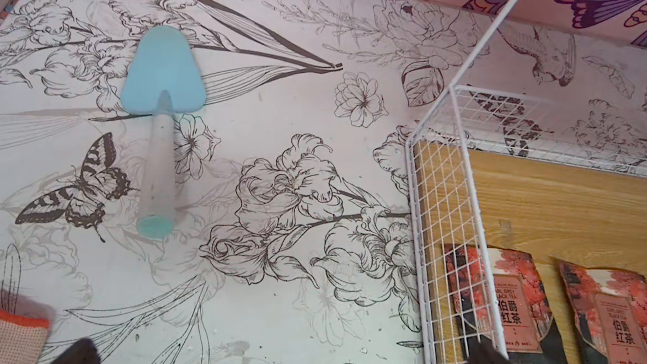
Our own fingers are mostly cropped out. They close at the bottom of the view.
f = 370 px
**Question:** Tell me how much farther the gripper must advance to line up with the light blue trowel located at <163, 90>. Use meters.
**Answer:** Approx. 0.257 m.

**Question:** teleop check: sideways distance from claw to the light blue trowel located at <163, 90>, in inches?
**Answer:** Close to 4.3 in to the left.

